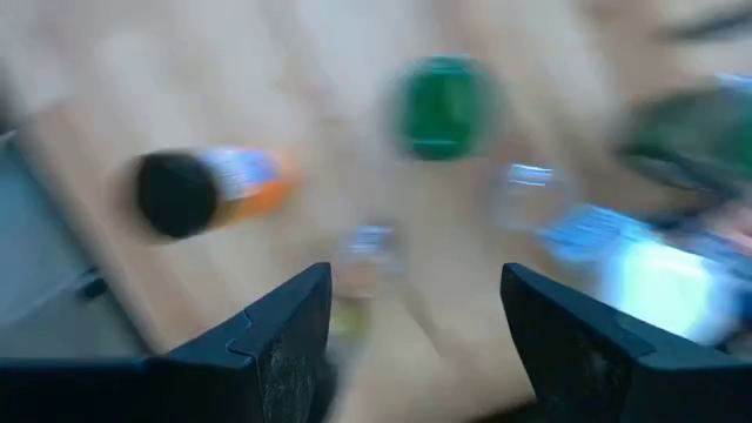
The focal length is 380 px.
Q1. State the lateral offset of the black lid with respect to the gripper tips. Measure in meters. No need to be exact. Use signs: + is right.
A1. -0.11

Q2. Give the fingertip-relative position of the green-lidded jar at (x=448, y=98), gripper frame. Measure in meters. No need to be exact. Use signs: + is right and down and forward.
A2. +0.02, -0.04, +0.07

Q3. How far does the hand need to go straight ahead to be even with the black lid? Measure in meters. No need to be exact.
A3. 0.08

